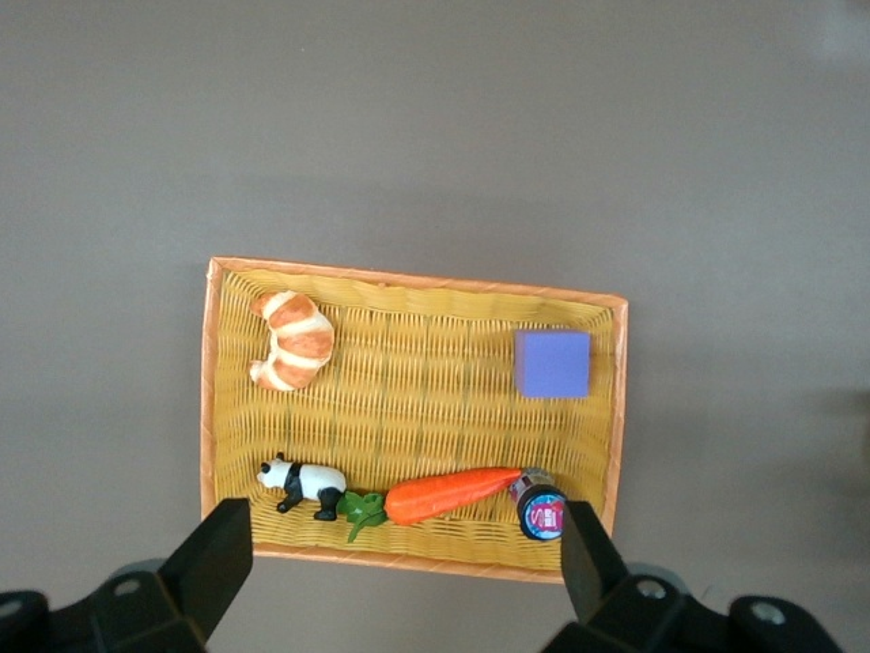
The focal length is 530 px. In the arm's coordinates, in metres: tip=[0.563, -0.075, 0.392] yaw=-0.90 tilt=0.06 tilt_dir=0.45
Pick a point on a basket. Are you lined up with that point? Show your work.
Basket: at (412, 400)
Where the gripper would land: (426, 379)
Error right in the picture ≈ -0.014 m
Error up in the picture ≈ -0.022 m
Picture right, in the arm's axes = (cos(yaw), sin(yaw)) = (cos(-0.90), sin(-0.90)) = (0.622, -0.783)
Picture up, in the arm's axes = (-sin(yaw), cos(yaw)) = (0.783, 0.622)
Move = error right × picture right + error up × picture up = -0.014 × (0.622, -0.783) + (-0.022) × (0.783, 0.622) = (-0.026, -0.003) m
Target = tip + move = (0.563, -0.075) + (-0.026, -0.003) = (0.537, -0.078) m
Length of the move = √((-0.026)² + (-0.003)²) = 0.026 m
Lined up (within 0.02 m)? 0.026 ≥ 0.02, so no
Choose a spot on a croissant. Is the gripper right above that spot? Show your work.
Croissant: at (301, 332)
Where the gripper would land: (426, 379)
Error right in the picture ≈ -0.118 m
Error up in the picture ≈ 0.053 m
Picture right, in the arm's axes = (cos(yaw), sin(yaw)) = (cos(-0.90), sin(-0.90)) = (0.622, -0.783)
Picture up, in the arm's axes = (-sin(yaw), cos(yaw)) = (0.783, 0.622)
Move = error right × picture right + error up × picture up = -0.118 × (0.622, -0.783) + 0.053 × (0.783, 0.622) = (-0.032, 0.125) m
Target = tip + move = (0.563, -0.075) + (-0.032, 0.125) = (0.531, 0.050) m
Length of the move = √((-0.032)² + 0.125²) = 0.129 m
Lined up (within 0.02 m)? 0.129 ≥ 0.02, so no
